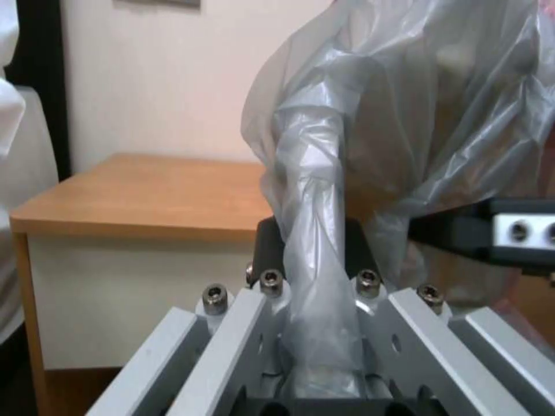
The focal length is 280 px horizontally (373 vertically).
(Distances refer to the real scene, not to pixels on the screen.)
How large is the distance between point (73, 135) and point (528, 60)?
0.72 metres

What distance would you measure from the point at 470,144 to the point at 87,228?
0.35 meters

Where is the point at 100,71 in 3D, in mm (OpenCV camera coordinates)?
(-366, -208, 577)

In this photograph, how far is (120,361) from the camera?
0.36 meters

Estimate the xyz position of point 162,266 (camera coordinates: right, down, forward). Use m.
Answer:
(-0.142, 0.055, 0.343)

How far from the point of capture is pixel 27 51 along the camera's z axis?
0.50 metres

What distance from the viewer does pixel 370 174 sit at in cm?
10.8

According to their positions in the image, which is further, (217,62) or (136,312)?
(217,62)

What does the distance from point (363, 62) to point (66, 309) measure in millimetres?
401

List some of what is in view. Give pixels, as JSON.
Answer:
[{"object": "bag", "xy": [315, 230]}]

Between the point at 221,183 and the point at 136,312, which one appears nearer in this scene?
the point at 136,312

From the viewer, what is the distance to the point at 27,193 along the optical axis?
0.44 meters

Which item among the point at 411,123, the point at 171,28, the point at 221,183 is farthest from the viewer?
the point at 171,28

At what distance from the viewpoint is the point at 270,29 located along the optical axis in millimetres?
611

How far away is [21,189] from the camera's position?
16.70 inches

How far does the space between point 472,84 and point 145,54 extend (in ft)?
2.07

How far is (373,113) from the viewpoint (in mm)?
92

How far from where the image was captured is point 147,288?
34.7cm
